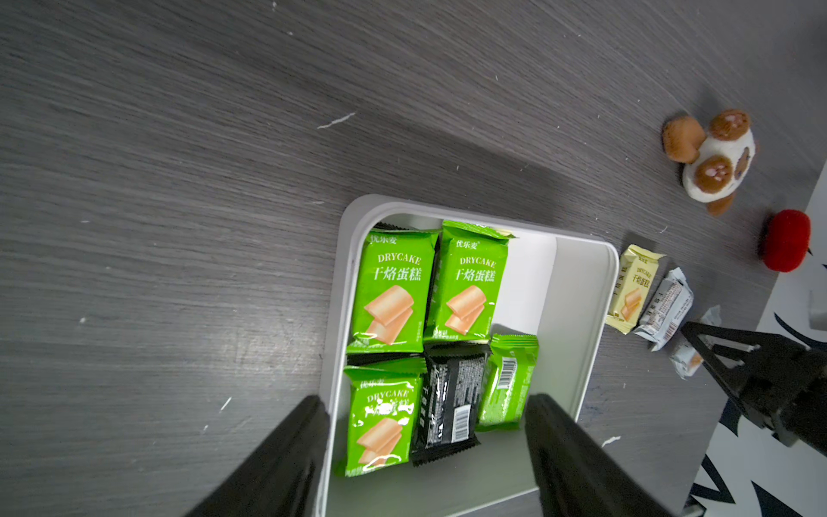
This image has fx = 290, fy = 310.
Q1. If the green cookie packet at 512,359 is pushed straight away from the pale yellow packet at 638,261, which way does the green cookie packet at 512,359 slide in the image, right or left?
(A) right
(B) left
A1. (B)

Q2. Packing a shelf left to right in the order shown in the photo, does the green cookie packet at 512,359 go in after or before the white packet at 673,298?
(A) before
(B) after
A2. (A)

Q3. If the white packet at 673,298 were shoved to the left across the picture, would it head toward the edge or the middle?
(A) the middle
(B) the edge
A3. (A)

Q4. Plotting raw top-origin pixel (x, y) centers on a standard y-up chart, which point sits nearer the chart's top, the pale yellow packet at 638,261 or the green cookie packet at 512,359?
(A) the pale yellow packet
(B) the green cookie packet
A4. (B)

